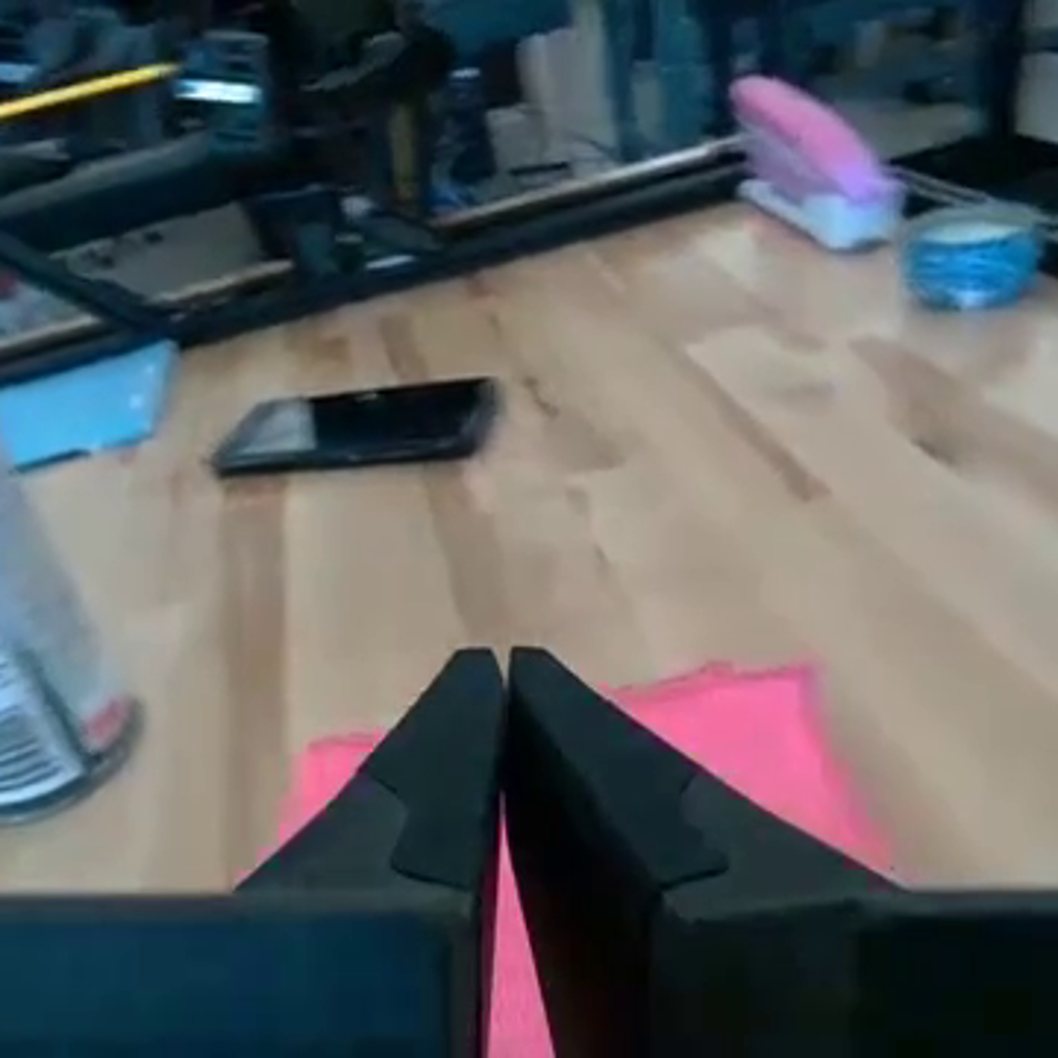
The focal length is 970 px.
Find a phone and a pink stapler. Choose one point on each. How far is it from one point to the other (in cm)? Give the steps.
Phone: at (404, 424), depth ≈ 50.1 cm
Pink stapler: at (821, 186), depth ≈ 59.4 cm
Offset across the image ≈ 30.3 cm
Depth offset = 59.4 - 50.1 = 9.3 cm
Distance = √(offset across the image² + depth offset²) = √(30.3² + 9.3²) = 31.7 cm
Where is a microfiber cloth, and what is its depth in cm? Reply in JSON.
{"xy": [736, 718], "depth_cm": 28.9}
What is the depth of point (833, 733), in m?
0.281
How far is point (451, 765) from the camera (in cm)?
7.4
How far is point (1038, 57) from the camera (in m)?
2.676
